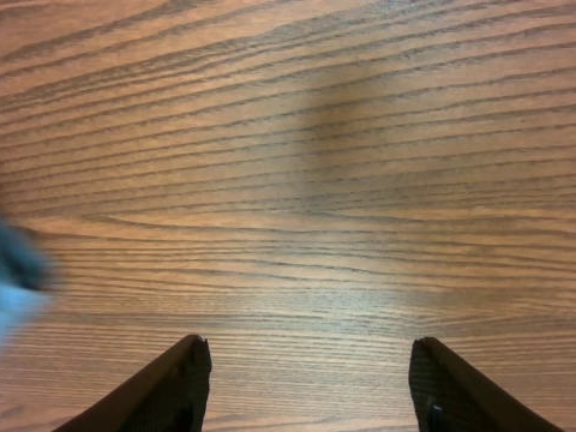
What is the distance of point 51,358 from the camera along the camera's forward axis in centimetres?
30.3

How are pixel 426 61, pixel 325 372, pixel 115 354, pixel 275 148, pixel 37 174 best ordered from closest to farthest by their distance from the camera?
pixel 426 61, pixel 275 148, pixel 37 174, pixel 325 372, pixel 115 354

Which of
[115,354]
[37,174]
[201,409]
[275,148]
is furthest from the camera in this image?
[115,354]

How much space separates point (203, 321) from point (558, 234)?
0.229 m

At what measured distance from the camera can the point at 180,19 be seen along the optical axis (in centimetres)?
20.3

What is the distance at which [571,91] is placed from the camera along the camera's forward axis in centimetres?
18.7

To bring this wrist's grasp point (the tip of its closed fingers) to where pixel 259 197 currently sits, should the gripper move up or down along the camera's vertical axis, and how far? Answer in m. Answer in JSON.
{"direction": "up", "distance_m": 0.045}

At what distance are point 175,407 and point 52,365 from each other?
0.946 ft

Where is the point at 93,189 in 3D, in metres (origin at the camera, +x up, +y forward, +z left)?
(0.017, 0.245, 0.120)

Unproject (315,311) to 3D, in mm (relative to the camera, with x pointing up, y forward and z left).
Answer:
(-62, 255, -18)

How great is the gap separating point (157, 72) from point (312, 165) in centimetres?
9.8

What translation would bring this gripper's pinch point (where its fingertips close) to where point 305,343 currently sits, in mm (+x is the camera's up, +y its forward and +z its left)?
(-53, 171, -7)

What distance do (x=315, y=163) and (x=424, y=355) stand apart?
14.9 cm

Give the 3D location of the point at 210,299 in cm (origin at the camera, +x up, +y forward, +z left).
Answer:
(-5.6, 26.3, 5.1)

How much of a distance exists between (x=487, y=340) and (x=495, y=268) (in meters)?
0.053

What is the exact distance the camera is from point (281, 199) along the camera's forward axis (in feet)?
0.756

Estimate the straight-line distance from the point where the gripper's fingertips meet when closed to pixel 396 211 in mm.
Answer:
146

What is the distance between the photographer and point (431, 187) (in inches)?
8.46

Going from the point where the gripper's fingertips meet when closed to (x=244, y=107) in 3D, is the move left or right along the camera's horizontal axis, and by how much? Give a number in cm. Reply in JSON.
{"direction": "left", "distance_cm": 2.9}

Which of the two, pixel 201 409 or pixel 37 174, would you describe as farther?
pixel 37 174

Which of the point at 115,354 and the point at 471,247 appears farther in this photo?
the point at 115,354

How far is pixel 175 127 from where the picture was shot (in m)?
0.224

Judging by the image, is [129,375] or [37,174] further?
[129,375]

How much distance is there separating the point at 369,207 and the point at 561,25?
12.9cm

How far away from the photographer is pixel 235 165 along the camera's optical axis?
0.744 ft

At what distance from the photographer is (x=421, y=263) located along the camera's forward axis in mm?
232

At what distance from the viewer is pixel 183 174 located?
9.20 inches
